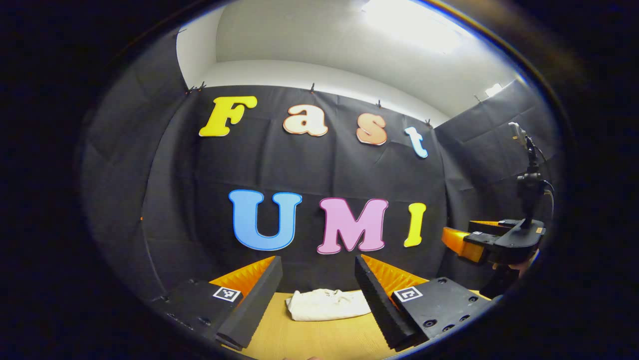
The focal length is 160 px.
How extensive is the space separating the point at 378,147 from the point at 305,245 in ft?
2.334

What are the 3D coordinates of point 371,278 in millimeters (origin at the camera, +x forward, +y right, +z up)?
(90, 37, -76)

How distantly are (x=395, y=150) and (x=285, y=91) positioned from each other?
0.799m

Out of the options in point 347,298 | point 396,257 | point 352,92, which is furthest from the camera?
point 352,92

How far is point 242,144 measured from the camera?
0.742m

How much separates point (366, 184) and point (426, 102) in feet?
8.129

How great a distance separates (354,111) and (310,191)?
2.049 ft

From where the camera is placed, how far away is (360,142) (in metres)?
0.843

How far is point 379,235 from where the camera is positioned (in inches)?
29.72

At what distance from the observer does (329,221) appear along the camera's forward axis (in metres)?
0.735

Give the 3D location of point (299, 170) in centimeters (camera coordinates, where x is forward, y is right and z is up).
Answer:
(76.3, -9.2, 7.0)

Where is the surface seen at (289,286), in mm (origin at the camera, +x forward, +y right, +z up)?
(683, -160, -628)

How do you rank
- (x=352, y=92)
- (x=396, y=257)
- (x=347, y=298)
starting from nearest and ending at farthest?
(x=347, y=298) < (x=396, y=257) < (x=352, y=92)

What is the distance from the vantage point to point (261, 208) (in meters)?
0.709

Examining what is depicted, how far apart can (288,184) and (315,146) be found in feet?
0.847

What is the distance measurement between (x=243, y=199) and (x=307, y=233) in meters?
0.356

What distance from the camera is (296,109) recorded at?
2.688ft

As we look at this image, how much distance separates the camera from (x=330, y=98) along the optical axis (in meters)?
0.877

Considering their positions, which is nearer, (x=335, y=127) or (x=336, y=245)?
(x=336, y=245)

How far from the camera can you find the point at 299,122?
0.807 meters

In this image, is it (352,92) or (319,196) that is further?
(352,92)

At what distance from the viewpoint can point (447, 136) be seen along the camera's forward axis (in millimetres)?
961

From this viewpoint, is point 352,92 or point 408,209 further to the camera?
point 352,92
